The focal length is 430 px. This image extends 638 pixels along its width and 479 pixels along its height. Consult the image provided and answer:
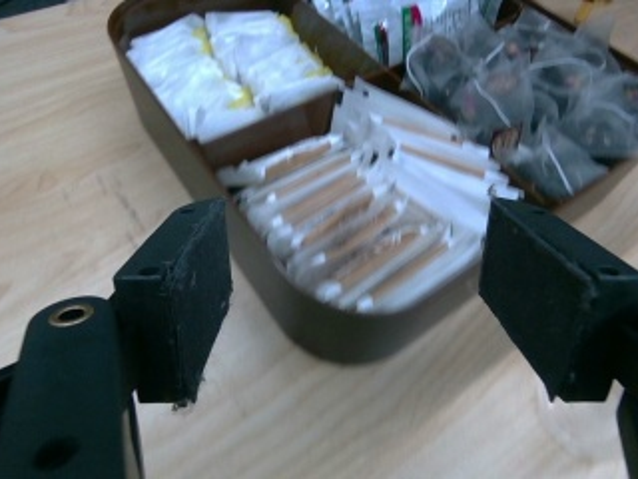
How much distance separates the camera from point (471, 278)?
0.19 m

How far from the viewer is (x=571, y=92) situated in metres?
0.23

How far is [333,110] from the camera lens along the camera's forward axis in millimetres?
247

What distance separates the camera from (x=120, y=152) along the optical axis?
27.5cm

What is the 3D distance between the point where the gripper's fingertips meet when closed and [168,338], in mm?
54

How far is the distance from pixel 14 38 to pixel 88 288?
0.24 metres

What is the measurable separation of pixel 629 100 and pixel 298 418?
0.804 feet

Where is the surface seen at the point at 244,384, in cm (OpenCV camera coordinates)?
(-3.4, 6.7, 20.1)

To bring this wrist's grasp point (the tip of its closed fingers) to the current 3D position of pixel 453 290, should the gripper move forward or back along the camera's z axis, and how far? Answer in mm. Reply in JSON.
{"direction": "forward", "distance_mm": 72}

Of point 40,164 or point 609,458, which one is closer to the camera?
point 609,458

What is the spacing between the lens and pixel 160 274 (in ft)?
0.25

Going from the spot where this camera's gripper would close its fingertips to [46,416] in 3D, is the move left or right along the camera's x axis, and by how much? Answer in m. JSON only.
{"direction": "left", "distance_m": 0.046}

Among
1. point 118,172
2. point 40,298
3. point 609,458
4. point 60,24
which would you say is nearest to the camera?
point 609,458

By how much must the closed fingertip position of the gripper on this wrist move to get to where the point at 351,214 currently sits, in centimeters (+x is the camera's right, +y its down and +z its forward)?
(0.3, -1.3, 8.2)

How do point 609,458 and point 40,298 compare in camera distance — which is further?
point 40,298

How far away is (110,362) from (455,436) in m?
0.17

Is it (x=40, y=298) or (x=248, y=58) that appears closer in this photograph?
(x=40, y=298)

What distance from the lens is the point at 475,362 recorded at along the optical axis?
21.2cm

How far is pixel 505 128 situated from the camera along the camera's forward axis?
216mm

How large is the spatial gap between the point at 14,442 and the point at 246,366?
15.8 centimetres

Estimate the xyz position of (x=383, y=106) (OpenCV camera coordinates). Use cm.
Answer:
(3.5, -7.2, 23.3)

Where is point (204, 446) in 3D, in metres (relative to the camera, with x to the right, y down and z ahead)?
(-0.049, 0.089, 0.186)

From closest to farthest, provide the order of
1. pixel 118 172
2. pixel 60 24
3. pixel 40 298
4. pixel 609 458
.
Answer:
pixel 609 458 → pixel 40 298 → pixel 118 172 → pixel 60 24

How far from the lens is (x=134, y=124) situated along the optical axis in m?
0.29

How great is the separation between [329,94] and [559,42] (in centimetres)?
14.6

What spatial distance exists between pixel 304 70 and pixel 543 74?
14.3 centimetres

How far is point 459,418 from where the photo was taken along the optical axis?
0.647ft
